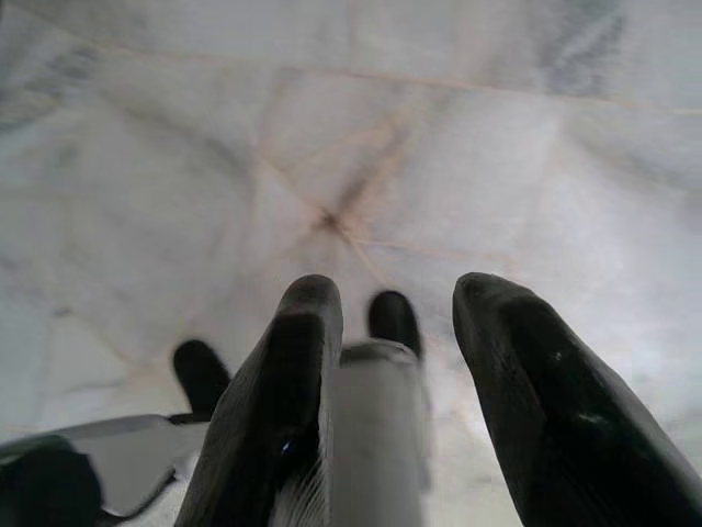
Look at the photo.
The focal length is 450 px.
**Question:** What's the camera depth reading for point (109, 210)? Round it.
**Answer:** It's about 78 cm away.

**Question:** Can you estimate how far point (341, 253) is from point (610, 56)? Round it.
**Answer:** They're about 46 cm apart.

**Question:** What's the 3D distance point (568, 230) to point (109, 210)? Round it.
**Answer:** My estimate is 75 cm.

**Question:** Point (686, 309) — depth? Round it.
**Answer:** Roughly 59 cm.

